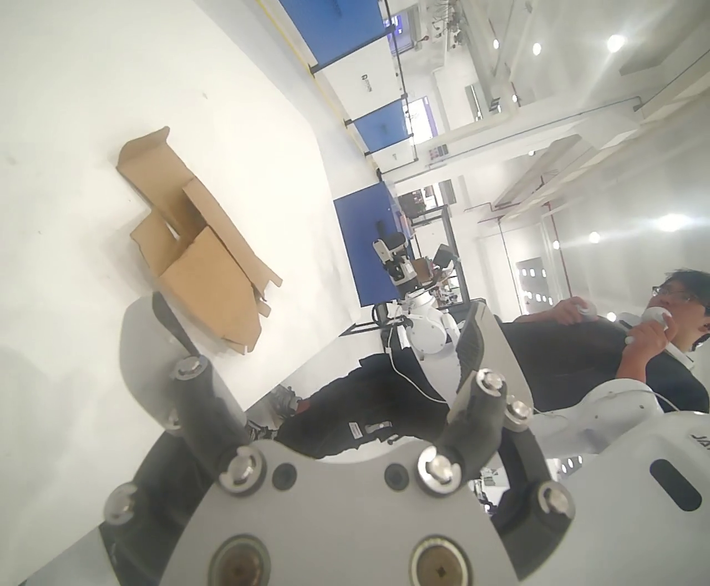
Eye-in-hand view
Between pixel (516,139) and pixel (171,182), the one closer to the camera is pixel (171,182).
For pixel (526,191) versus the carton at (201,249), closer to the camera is the carton at (201,249).
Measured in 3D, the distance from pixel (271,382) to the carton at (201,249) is 19 cm.
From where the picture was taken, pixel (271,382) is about 35 cm away.
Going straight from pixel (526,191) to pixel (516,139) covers 223 cm.
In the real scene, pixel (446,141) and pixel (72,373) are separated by 679 cm, point to point.
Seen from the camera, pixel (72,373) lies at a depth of 16 cm.
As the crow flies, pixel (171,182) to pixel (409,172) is 677 cm.
